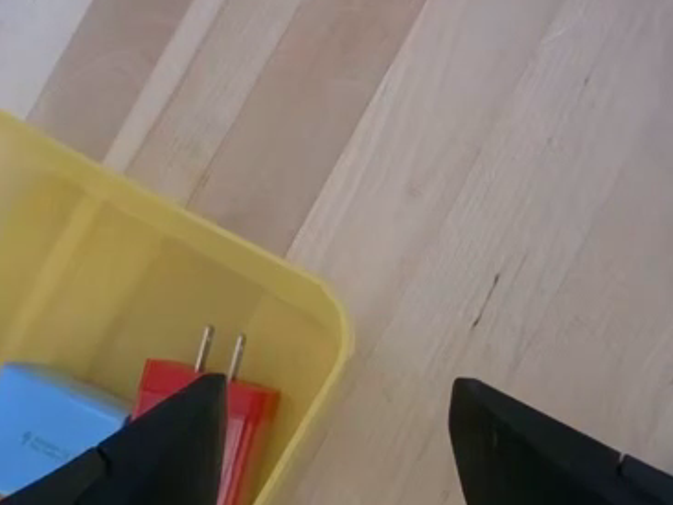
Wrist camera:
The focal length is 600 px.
TCP lateral offset to the yellow tray @ <57, 258>: 4in to the left
distance from camera to the yellow tray @ <57, 258>: 10in
